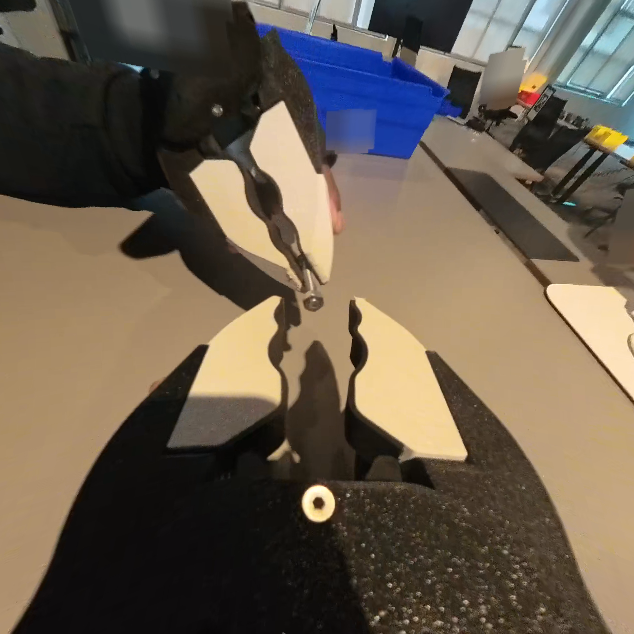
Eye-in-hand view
### How far off is pixel column 402, row 209 from whoever took this picture?
A) 65 inches B) 31 inches C) 14 inches
C

### Is it the case that pixel column 32, row 75 is closer to the camera than pixel column 311, row 264?
A) Yes B) No
B

### what depth is pixel column 626, row 32 at
A) 1491 inches B) 729 inches C) 175 inches D) 357 inches
C

### Judge whether pixel column 80, row 93 lies more than 5 inches away from the camera.
A) No B) Yes
B

### How far is pixel column 22, row 269 from me, looking through this camera?
A) 16 inches B) 22 inches C) 11 inches D) 8 inches
D

### Tell me how far into the scene pixel column 599, row 53 sits, measured from the camera.
A) 184 inches B) 44 inches C) 22 inches D) 90 inches
A

